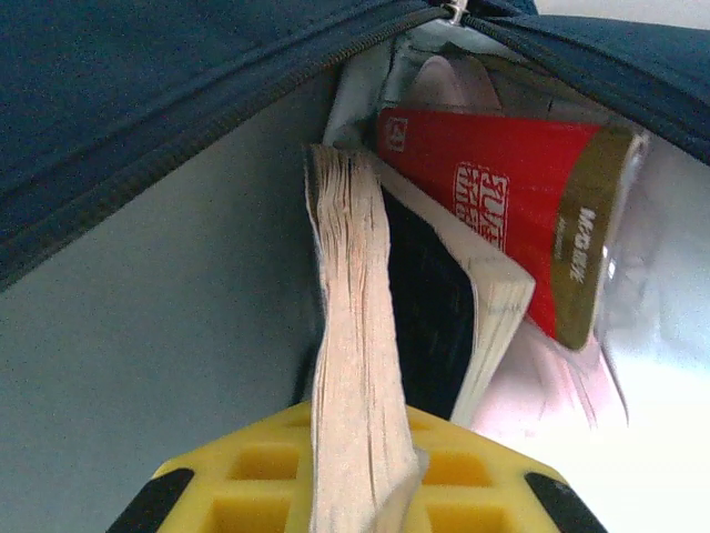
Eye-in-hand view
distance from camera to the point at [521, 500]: 5.7cm
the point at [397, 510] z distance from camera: 5.6cm
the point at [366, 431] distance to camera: 6.3cm
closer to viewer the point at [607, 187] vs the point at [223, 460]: the point at [223, 460]
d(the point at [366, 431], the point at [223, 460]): 2.3cm
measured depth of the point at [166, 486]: 6.0cm
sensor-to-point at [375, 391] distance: 6.7cm
